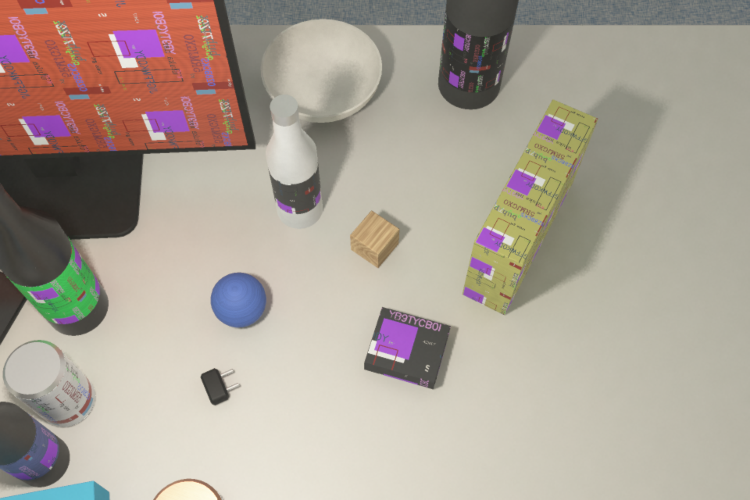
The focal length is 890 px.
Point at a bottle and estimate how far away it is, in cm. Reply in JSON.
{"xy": [293, 166], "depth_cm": 102.1}
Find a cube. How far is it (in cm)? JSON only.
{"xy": [374, 239], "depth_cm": 109.7}
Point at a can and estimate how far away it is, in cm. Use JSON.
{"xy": [48, 383], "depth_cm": 93.5}
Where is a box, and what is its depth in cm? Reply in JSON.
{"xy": [527, 206], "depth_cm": 99.6}
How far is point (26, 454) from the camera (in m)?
0.91
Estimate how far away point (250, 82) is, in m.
1.25
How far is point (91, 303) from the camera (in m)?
1.05
